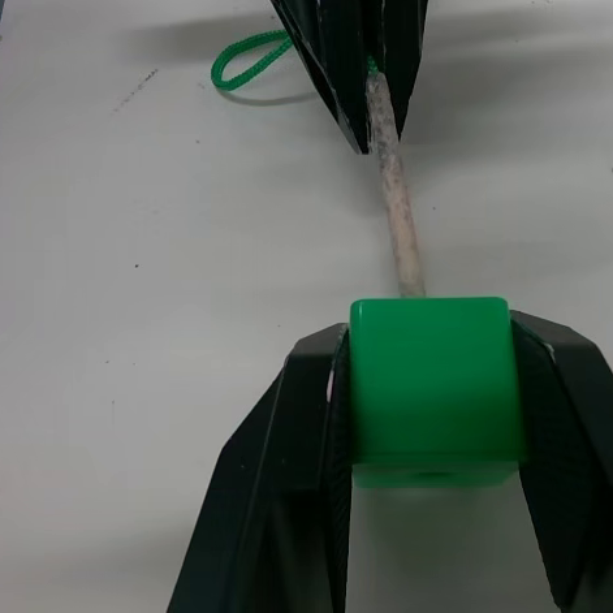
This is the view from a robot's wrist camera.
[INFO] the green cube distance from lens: 8 centimeters.
